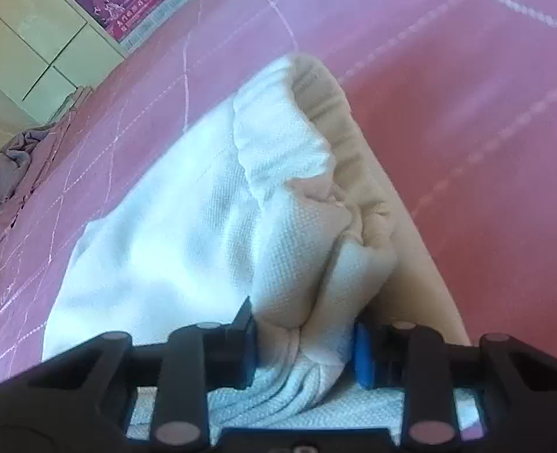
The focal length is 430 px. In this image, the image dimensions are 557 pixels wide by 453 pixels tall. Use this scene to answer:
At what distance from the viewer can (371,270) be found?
0.124m

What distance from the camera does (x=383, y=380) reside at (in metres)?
0.101

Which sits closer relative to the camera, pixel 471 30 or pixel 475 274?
pixel 475 274

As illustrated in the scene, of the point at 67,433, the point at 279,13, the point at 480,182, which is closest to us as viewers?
the point at 67,433

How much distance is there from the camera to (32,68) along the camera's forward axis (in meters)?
1.779

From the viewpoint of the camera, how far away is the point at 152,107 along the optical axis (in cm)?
70.8

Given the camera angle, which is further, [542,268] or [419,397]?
[542,268]

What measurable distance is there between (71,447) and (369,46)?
357 millimetres

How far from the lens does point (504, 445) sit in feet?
0.166

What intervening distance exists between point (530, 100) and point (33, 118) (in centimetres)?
229.6

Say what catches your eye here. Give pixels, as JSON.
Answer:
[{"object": "pants", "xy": [200, 220]}]

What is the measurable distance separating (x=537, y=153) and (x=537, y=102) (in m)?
0.037

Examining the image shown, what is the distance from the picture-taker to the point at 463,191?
0.616ft

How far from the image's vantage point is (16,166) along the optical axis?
1.311m

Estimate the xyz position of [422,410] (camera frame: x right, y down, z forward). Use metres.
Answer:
(0.023, 0.031, 0.064)

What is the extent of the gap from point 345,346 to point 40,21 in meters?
2.151

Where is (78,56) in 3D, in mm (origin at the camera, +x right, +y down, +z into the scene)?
(-974, -800, 1802)

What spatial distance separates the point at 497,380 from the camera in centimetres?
7.2
